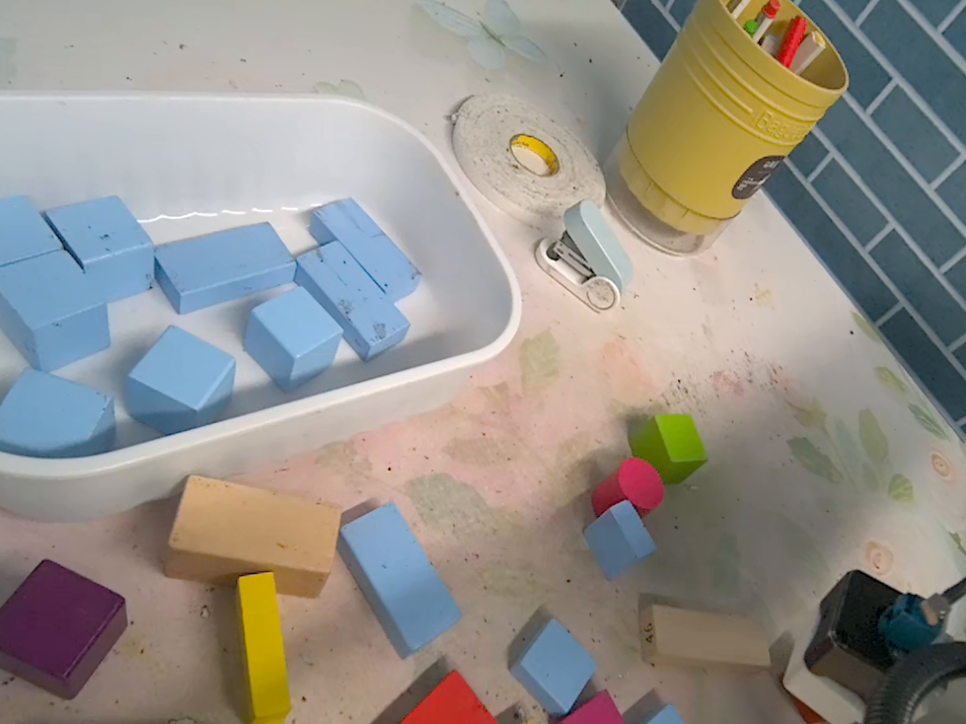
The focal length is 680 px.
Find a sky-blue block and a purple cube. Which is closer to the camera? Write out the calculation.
Sky-blue block: pixel (417, 609), depth ≈ 29.7 cm
Purple cube: pixel (58, 623), depth ≈ 22.5 cm
Compare the depths: 22.5 < 29.7
Answer: purple cube
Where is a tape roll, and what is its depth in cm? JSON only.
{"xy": [524, 157], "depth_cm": 51.3}
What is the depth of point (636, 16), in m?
0.80
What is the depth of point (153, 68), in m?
0.40
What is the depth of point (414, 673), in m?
0.30
